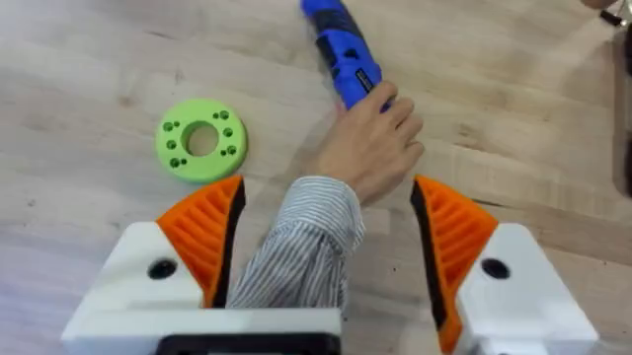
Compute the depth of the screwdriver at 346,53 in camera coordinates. Somewhere near 34.5 centimeters.
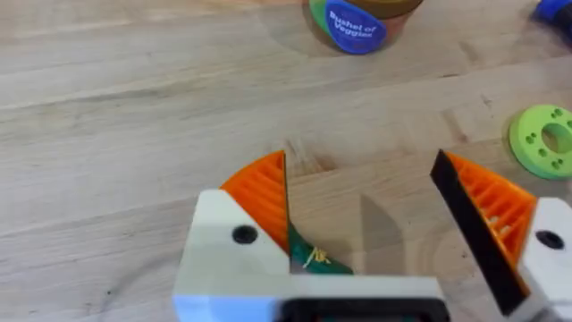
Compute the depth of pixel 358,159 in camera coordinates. Somewhere near 40.4 centimeters.
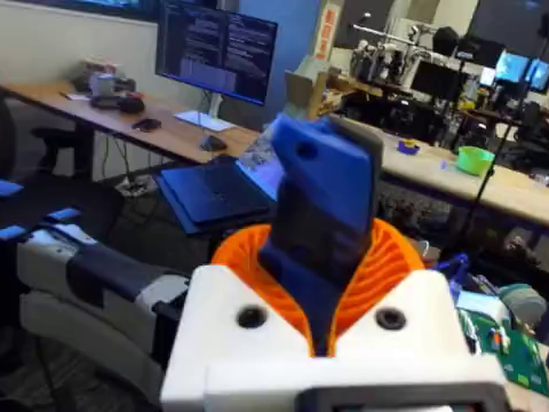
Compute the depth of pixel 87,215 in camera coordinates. Somewhere near 170.8 centimeters.
